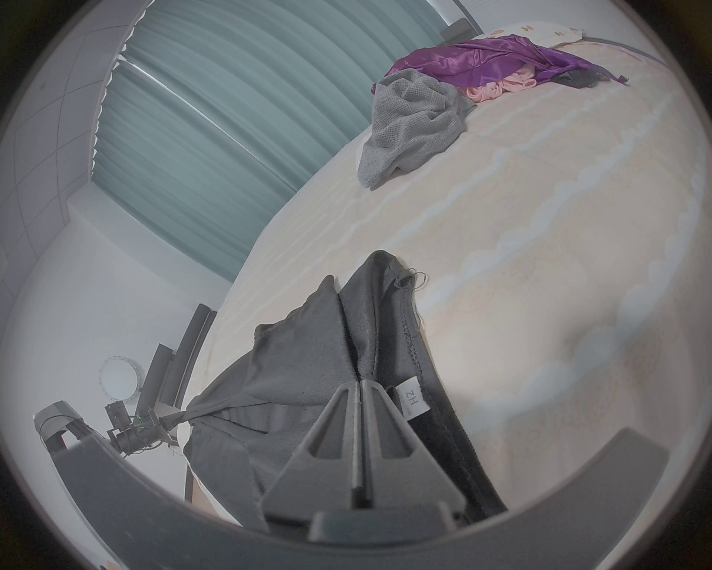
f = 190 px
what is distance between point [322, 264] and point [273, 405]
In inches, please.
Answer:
It's about 7.2 inches.
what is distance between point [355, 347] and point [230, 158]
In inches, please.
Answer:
It's about 73.8 inches.
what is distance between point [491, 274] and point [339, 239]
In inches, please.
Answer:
It's about 8.0 inches.
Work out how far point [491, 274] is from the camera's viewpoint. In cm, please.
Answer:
It's roughly 10.0 centimetres from the lens.
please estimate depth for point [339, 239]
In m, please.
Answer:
Estimated at 0.266 metres.
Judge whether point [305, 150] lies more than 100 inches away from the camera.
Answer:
no
